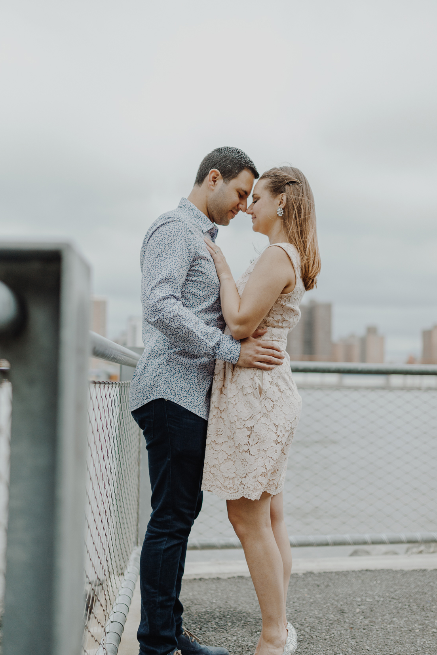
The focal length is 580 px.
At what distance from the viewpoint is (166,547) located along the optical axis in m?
2.04

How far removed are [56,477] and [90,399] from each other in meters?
0.97

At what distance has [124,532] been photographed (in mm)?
2808

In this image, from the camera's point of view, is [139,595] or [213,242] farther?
[139,595]

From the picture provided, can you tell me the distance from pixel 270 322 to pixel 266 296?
0.16 metres

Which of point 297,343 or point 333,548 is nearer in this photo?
point 333,548

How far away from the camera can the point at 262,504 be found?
2152mm

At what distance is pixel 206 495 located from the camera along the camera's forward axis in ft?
33.0

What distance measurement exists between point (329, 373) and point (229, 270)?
152 cm

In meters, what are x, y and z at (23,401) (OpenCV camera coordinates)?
(-0.21, 0.08, 0.63)

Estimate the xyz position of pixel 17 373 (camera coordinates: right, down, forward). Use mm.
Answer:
(-216, 49, 628)

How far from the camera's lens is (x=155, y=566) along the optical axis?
2032 millimetres

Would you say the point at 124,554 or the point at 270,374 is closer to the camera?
the point at 270,374

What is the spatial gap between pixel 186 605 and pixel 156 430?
1333 mm

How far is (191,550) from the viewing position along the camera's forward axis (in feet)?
11.8

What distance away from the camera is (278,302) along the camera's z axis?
225 centimetres

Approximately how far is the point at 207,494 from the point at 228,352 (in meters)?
8.61

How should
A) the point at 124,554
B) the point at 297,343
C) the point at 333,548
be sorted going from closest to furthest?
1. the point at 124,554
2. the point at 333,548
3. the point at 297,343

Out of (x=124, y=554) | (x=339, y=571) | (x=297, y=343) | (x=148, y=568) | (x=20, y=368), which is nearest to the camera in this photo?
(x=20, y=368)

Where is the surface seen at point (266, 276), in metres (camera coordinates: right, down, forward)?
(0.18, -0.19, 2.15)

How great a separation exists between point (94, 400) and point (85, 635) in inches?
42.7

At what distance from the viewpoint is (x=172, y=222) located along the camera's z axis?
214 cm

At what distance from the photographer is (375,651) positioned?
7.81 ft
